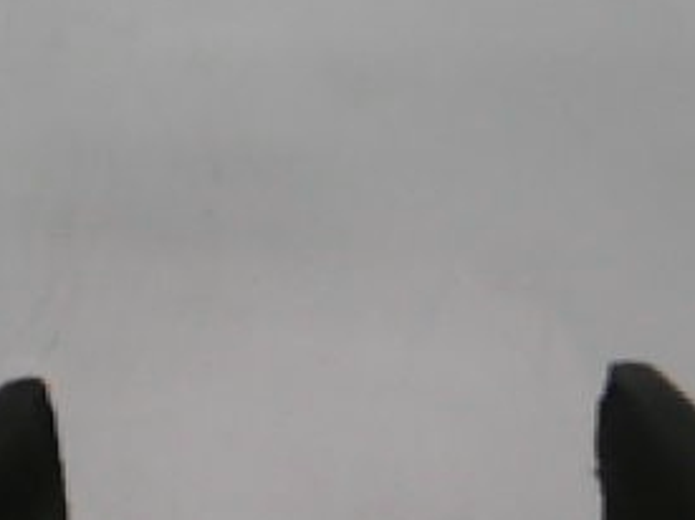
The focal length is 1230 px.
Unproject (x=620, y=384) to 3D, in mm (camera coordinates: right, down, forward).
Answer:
(24, 11, 109)

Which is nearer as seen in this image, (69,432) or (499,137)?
(499,137)

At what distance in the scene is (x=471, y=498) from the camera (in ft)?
0.89

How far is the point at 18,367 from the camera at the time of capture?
0.941 ft

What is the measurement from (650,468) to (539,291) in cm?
16.3

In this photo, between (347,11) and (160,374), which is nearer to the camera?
(347,11)

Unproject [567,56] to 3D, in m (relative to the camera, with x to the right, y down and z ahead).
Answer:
(0.045, -0.042, 0.252)

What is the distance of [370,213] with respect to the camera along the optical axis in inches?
10.42

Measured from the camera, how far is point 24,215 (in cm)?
28.0

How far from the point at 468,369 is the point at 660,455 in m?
0.17

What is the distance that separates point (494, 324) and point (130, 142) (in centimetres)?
8.9

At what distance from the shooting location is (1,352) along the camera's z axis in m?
0.29

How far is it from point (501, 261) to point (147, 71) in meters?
0.09

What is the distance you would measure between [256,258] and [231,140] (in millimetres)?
27

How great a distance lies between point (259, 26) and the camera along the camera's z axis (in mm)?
263

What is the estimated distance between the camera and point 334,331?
270mm

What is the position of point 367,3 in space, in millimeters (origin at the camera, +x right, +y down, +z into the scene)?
(4, -54, 258)

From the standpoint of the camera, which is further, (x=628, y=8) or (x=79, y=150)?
(x=79, y=150)

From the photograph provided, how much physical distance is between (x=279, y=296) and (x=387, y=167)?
0.04 metres

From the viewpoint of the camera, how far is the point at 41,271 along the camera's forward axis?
0.28m

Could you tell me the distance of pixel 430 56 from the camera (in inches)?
10.11
